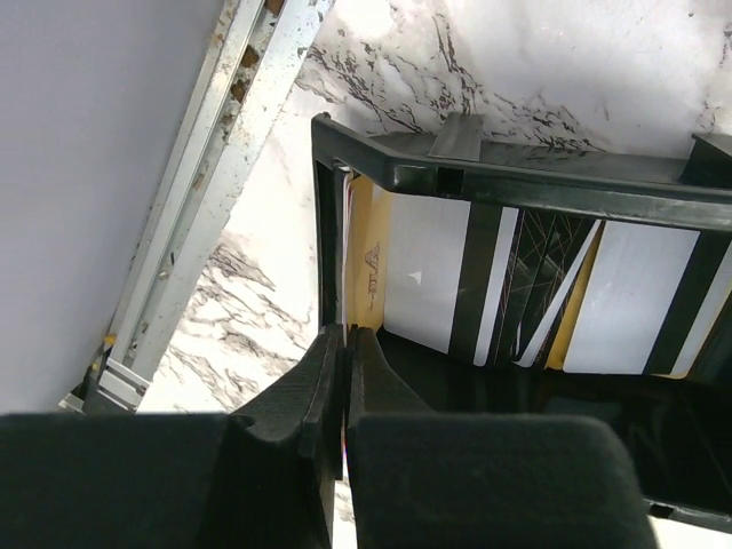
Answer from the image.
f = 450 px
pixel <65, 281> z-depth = 10 in.
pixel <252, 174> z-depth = 9 in.
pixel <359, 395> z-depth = 3 in.
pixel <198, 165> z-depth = 10 in.
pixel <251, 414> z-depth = 3 in.
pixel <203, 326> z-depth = 11 in.
